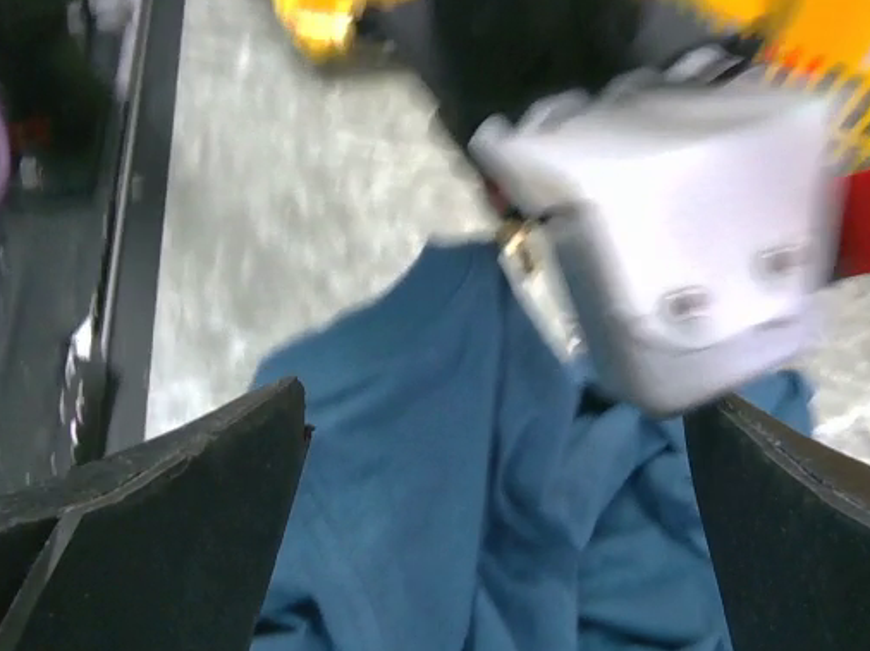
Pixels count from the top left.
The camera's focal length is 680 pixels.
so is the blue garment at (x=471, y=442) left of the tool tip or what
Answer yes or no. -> yes
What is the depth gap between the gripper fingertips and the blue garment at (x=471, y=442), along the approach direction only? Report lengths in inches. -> 1.5 in
